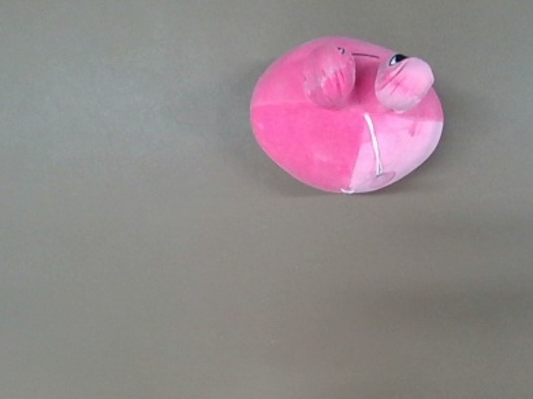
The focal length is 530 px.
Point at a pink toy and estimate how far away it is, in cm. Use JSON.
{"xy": [346, 115], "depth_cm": 46.9}
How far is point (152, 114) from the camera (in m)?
0.611
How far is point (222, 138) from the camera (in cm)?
61.5
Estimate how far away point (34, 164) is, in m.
0.624
